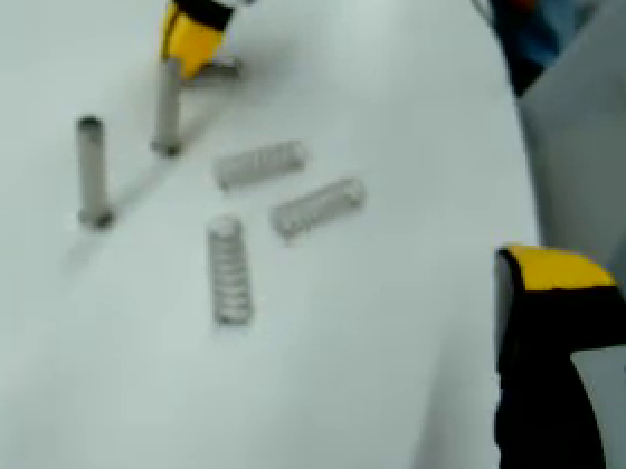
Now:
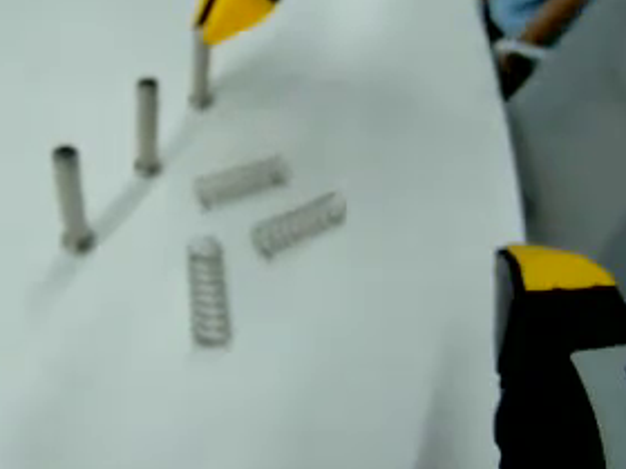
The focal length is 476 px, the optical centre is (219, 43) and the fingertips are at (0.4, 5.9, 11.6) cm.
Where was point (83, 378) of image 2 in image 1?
[100, 357]
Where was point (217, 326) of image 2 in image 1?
[237, 304]
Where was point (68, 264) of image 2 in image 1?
[86, 241]
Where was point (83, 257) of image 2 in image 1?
[102, 235]
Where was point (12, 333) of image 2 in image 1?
[26, 311]
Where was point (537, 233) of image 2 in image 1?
[551, 222]
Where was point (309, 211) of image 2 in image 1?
[329, 194]
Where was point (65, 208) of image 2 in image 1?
[85, 184]
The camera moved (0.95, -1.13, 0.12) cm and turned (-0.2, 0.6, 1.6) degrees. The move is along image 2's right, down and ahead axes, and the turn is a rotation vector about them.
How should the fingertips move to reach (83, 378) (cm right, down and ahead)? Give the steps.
Same point in image 1: (100, 357)
Lens distortion: too large to triangulate
Depth by eye ≈ 14.5 cm
Right of the camera ≈ -5.2 cm
Down from the camera ≈ 13.0 cm
Offset = (right, down, depth) − fingertips = (-5.2, 13.0, 14.5) − (0.4, 5.9, 11.6) = (-5.6, 7.1, 2.9) cm
Between the fingers? no
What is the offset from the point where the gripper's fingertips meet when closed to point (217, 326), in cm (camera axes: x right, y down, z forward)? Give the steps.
Same point in image 1: (237, 304)
Lens distortion: too large to triangulate
Depth by eye ≈ 17.5 cm
Right of the camera ≈ -0.1 cm
Down from the camera ≈ 11.9 cm
Offset = (right, down, depth) − fingertips = (-0.1, 11.9, 17.5) − (0.4, 5.9, 11.6) = (-0.5, 6.0, 5.9) cm
Between the fingers? no
